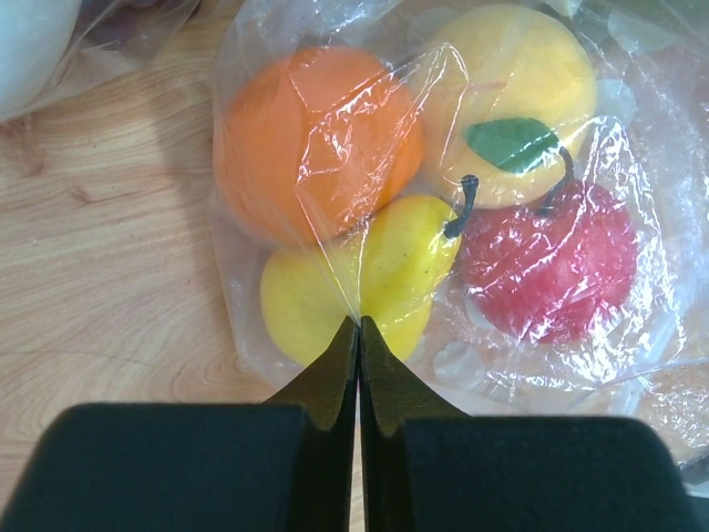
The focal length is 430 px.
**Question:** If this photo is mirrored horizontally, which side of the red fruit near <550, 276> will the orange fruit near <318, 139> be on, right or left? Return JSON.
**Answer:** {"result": "right"}

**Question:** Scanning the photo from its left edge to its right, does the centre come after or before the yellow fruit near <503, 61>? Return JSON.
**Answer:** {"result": "before"}

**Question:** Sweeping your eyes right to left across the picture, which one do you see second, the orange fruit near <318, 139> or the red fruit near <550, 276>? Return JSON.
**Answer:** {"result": "the orange fruit"}

